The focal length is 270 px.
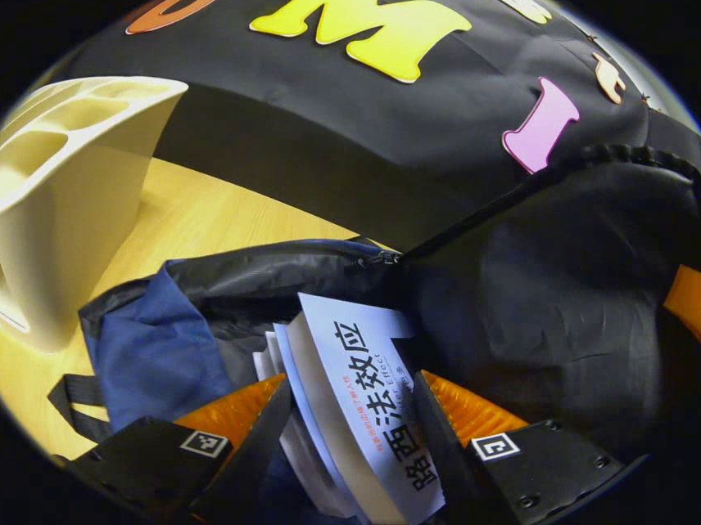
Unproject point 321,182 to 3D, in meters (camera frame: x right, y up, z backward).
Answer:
(-0.053, 0.166, -0.452)

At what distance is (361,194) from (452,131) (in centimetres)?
22.5

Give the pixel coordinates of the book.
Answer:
(369, 410)

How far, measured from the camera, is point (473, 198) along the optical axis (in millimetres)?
482

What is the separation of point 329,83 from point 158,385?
1.597 feet

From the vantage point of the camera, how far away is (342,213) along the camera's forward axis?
1.661 ft

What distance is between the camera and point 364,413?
106 millimetres

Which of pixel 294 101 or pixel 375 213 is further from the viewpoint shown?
pixel 375 213

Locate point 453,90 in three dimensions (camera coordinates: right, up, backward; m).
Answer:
(0.186, 0.367, -0.351)

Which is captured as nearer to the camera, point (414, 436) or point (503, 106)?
point (414, 436)

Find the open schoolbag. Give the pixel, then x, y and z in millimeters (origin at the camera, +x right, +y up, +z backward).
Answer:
(160, 361), at (-118, -67, -118)

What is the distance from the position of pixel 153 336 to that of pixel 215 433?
0.10 meters

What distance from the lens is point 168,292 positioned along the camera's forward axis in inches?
5.51

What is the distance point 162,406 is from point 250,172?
431 millimetres

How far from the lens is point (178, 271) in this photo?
160 millimetres

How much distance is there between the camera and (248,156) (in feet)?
1.30

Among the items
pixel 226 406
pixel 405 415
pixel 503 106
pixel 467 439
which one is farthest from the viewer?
pixel 503 106

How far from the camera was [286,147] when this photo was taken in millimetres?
396

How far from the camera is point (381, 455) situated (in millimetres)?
88
